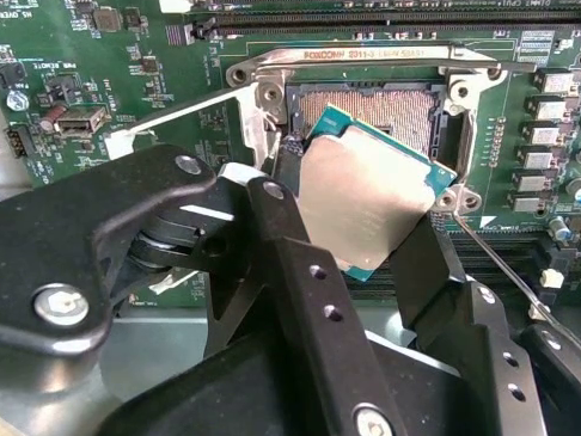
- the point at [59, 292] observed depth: 0.07 m
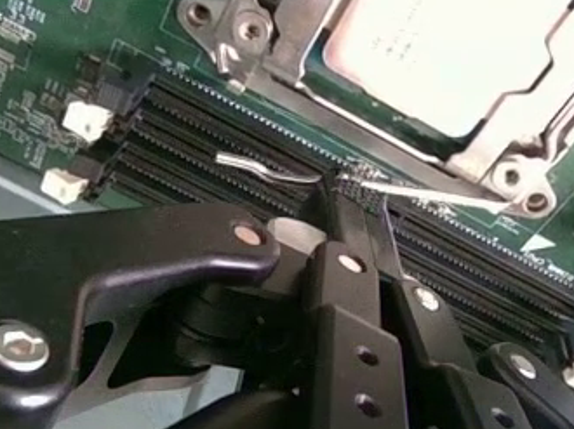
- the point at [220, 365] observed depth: 0.11 m
